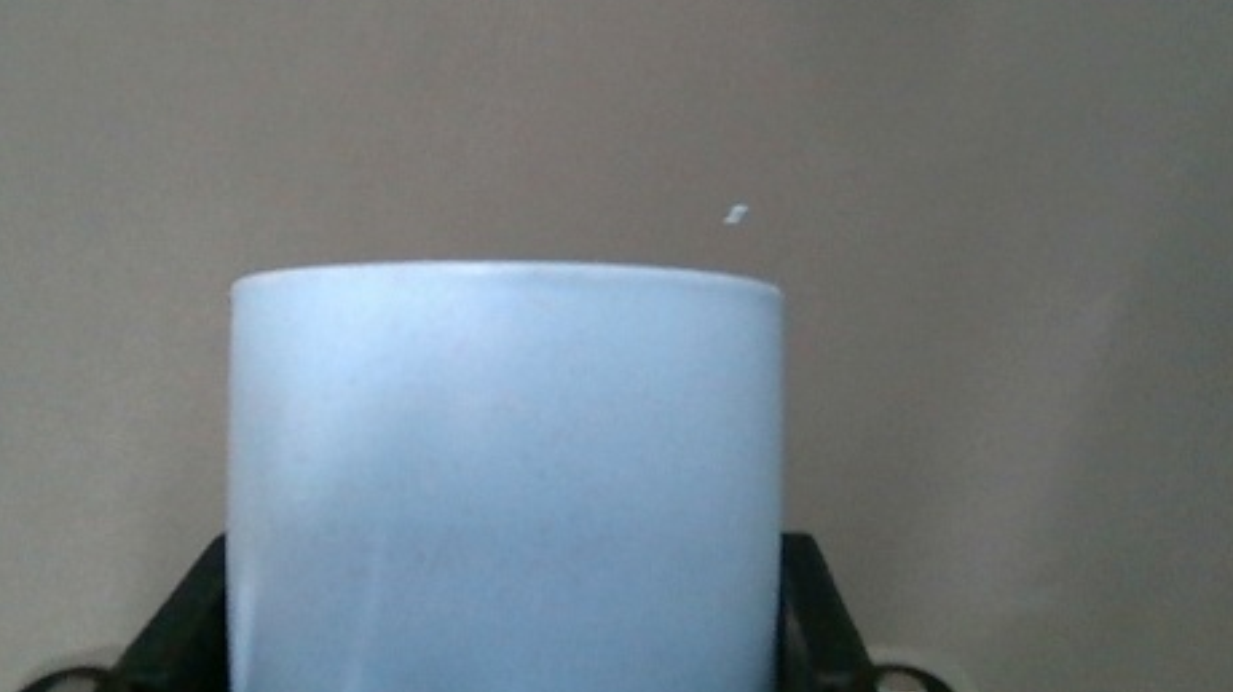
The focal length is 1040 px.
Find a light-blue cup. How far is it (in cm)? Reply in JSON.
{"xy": [505, 470], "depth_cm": 10.1}
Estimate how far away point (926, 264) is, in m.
0.507
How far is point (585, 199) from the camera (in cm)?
49.3
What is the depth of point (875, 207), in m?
0.501
